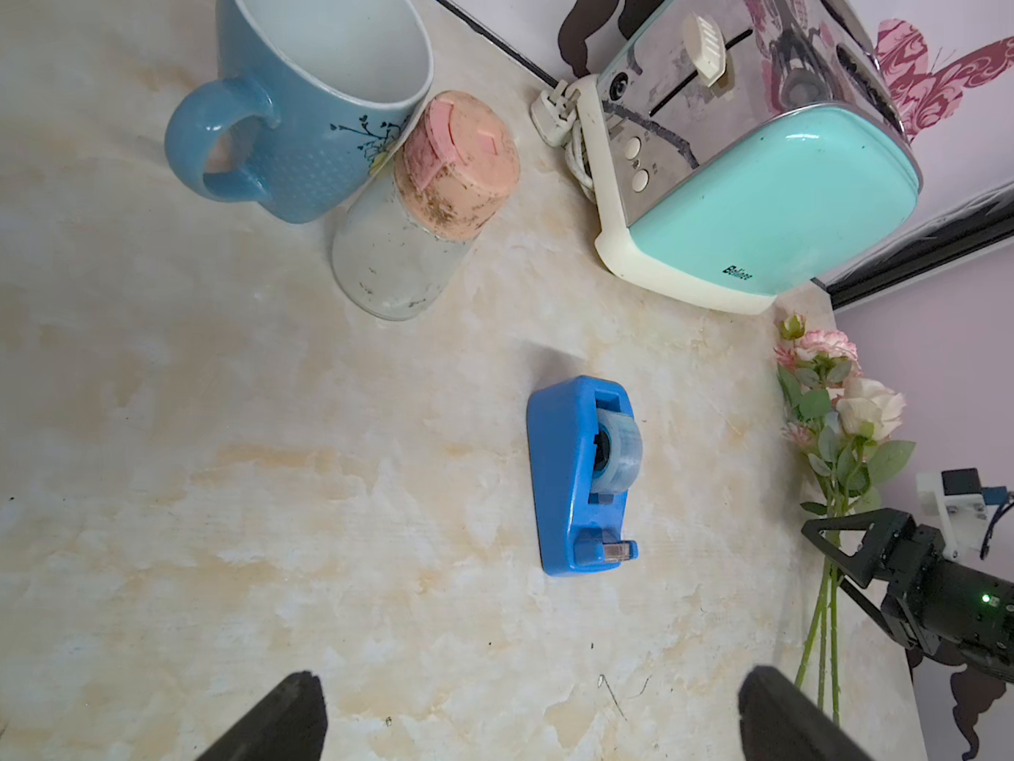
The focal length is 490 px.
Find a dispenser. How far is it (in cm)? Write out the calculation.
Pixel: (584, 471)
Edges: (532, 480), (639, 471)
Size in pixels = √((639 - 532)² + (480 - 471)²) = 107 px
True size ≈ 6.9 cm
Distance = focal length × true size / size in pixels = 490 × 6.9 / 107 = 31.6 cm
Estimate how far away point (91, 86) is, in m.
0.232
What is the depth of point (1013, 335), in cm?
65.6
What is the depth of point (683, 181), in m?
0.358
